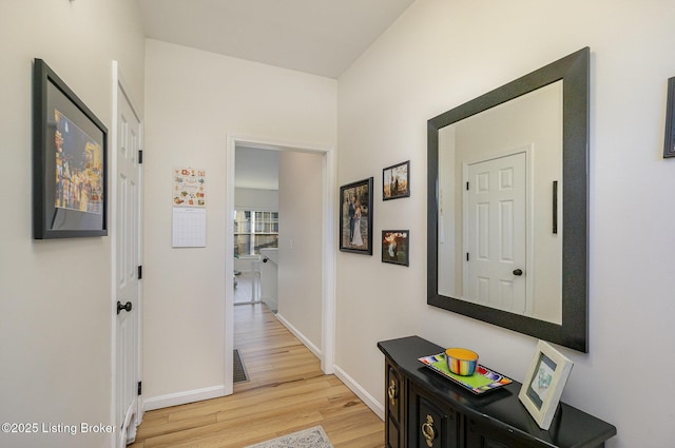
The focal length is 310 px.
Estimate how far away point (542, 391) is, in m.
1.024
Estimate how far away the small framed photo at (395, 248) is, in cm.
210.4
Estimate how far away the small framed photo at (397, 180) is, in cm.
210.5
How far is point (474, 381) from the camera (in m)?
1.278
